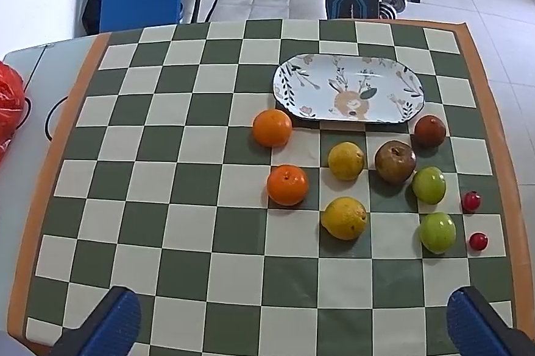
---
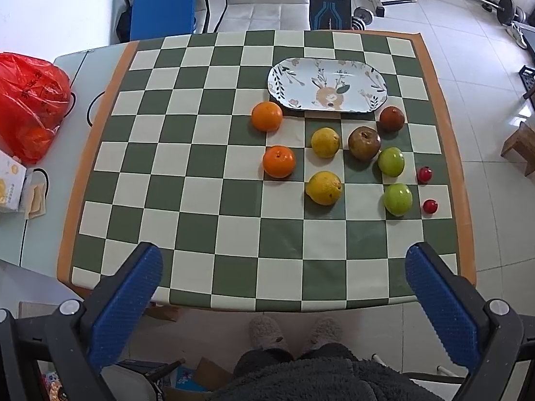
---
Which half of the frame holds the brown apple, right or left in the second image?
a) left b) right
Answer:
b)
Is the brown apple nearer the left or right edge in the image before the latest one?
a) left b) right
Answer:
b)
